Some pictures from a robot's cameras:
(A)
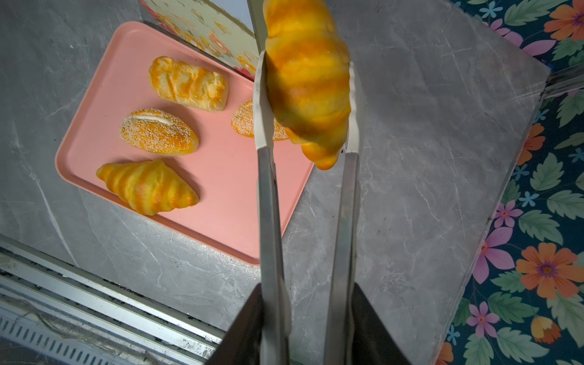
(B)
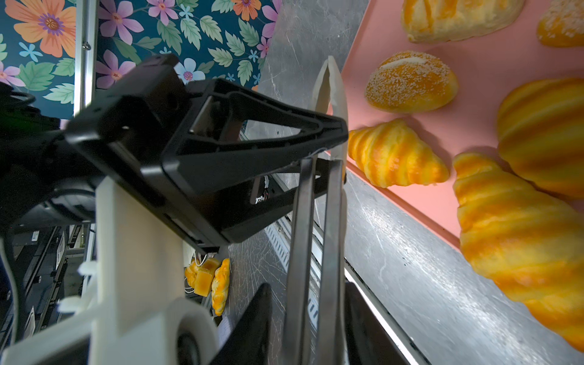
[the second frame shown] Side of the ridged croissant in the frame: right.
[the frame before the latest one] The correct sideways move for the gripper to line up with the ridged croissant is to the left.
